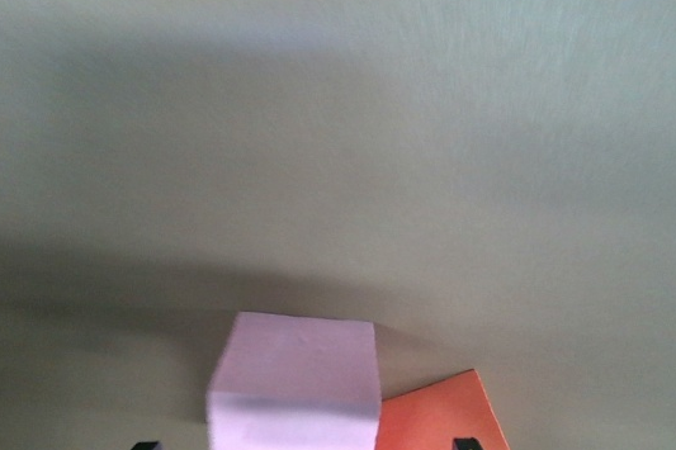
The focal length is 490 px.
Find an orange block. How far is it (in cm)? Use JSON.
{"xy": [421, 420], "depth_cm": 22.3}
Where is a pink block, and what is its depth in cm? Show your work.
Pixel: (294, 388)
Edges: (208, 408), (378, 419)
Span in the image = sqrt((378 - 208)**2 + (419 - 408)**2) = 170 px
Actual span ~ 6.1 cm
Distance = focal length * actual span / span in the image = 490 * 6.1 / 170 = 17.6 cm
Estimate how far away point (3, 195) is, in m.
0.201
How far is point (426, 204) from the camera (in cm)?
20.3
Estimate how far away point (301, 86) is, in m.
0.184
